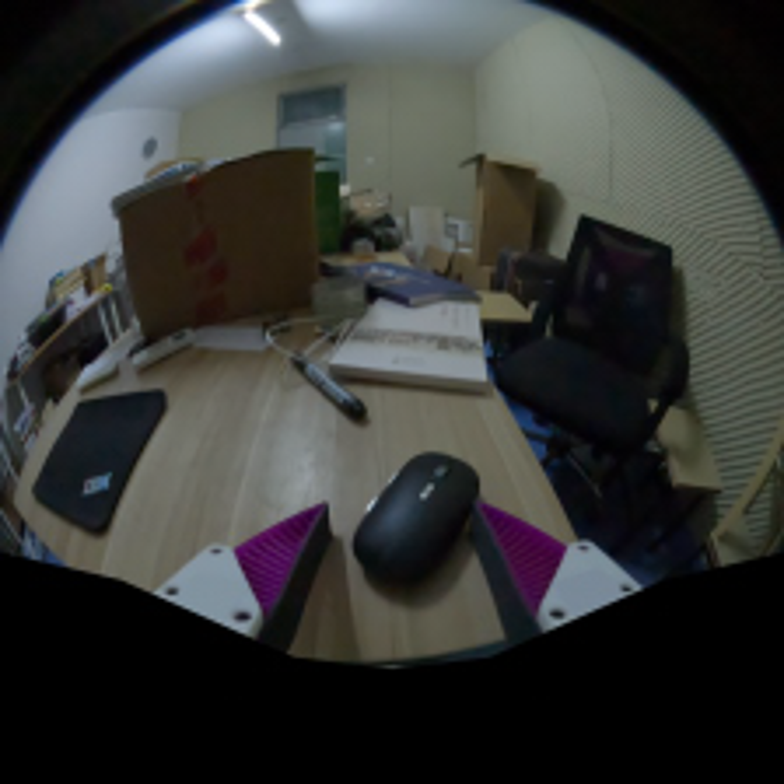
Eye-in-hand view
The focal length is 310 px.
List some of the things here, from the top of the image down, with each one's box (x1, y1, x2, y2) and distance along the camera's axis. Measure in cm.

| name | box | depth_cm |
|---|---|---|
| brown cardboard box | [119, 150, 318, 340] | 43.4 |
| brown cardboard box | [462, 154, 539, 270] | 153.9 |
| green box | [315, 172, 343, 256] | 81.5 |
| black office chair | [497, 217, 690, 497] | 89.3 |
| brown cardboard box | [448, 252, 494, 290] | 220.6 |
| blue book | [346, 262, 480, 308] | 52.6 |
| clear plastic container | [312, 276, 368, 329] | 46.4 |
| white book | [329, 298, 490, 392] | 38.3 |
| black pen | [290, 354, 368, 420] | 31.0 |
| black computer mouse | [354, 452, 480, 584] | 15.5 |

